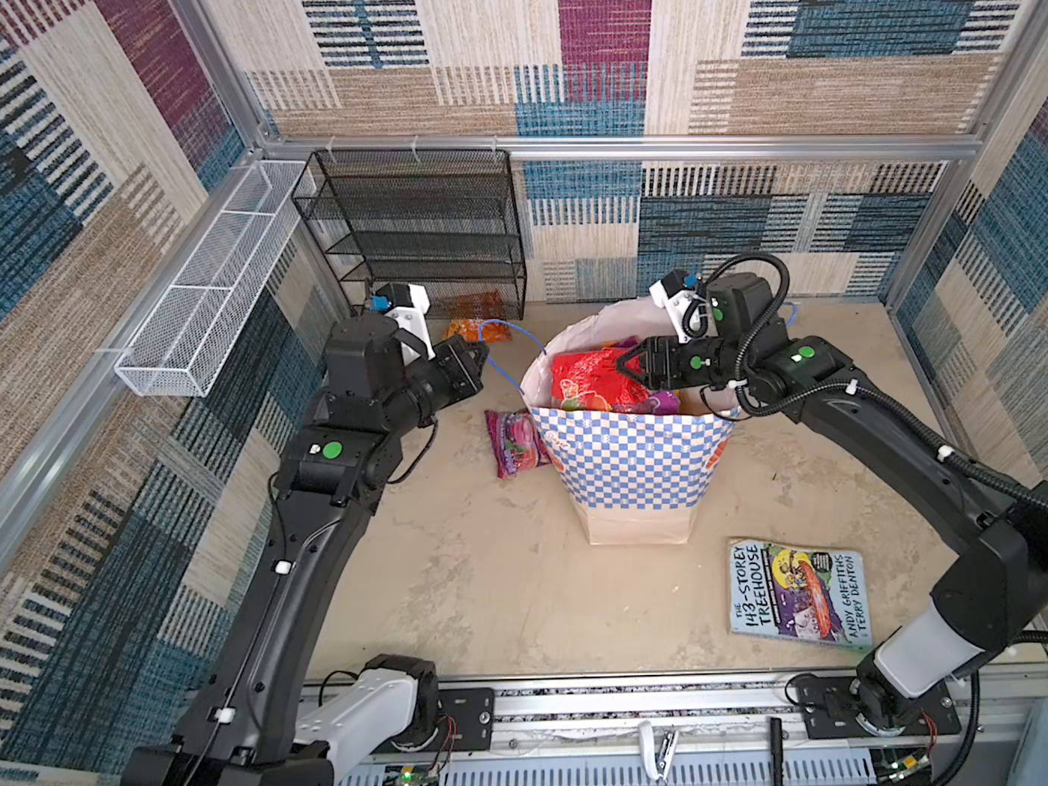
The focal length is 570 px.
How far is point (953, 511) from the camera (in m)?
0.468
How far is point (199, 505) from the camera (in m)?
0.803
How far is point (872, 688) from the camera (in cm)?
66.2
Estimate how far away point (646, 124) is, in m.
0.973
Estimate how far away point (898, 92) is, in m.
0.935
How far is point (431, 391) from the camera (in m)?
0.591
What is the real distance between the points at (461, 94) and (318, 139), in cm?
25.7
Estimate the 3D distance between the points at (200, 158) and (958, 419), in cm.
134.6
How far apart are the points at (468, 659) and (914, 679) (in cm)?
56.1
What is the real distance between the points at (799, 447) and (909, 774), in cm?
47.6
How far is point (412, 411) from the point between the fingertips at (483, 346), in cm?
16.5
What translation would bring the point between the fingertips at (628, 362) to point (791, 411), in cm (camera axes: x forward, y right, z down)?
-20.1, 15.7, 4.9
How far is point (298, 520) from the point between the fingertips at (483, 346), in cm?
31.5
